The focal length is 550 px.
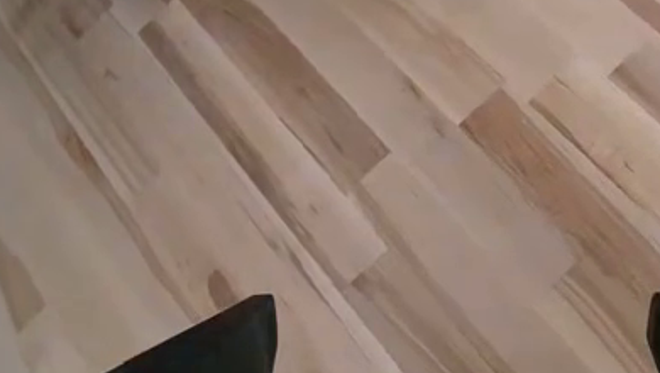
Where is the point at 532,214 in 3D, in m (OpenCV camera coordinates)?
(0.126, 0.017, 0.329)

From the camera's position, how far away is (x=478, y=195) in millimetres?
345

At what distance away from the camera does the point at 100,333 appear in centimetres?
42.4

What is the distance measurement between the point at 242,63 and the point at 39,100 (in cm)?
18.7

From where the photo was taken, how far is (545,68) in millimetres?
349

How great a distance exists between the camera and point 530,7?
14.35 inches

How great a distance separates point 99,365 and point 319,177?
209mm

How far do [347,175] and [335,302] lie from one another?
0.284ft

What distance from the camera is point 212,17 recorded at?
1.514 ft

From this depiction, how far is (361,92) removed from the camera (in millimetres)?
395

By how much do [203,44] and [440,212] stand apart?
9.27 inches

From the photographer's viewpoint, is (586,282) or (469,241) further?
(469,241)

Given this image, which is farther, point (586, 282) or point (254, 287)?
point (254, 287)

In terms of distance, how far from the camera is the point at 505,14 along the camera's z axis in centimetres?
37.0

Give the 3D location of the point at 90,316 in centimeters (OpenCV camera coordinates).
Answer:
(-17.3, 9.6, 43.1)

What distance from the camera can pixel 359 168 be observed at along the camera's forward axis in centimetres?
38.1

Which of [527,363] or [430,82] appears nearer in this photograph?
[527,363]

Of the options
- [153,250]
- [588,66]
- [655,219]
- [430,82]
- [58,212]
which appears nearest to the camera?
[655,219]

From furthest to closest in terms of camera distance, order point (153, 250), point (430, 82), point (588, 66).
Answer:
point (153, 250)
point (430, 82)
point (588, 66)

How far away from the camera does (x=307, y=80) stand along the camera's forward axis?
414 millimetres

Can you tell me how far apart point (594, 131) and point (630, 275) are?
0.304 ft

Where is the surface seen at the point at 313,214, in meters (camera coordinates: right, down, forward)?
(-0.010, 0.020, 0.385)

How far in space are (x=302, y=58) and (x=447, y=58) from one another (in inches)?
4.31
